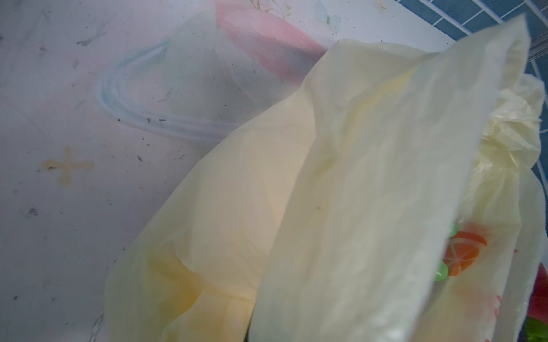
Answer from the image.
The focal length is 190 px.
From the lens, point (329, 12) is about 26.4 centimetres away.
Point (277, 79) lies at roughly 20.3 centimetres from the camera.
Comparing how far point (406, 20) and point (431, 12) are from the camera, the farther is point (431, 12).
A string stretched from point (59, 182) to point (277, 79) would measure 19.2 centimetres.
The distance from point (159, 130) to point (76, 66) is 6.4 centimetres.
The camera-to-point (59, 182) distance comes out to 11.9 centimetres.
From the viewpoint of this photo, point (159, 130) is 14.8 centimetres away.
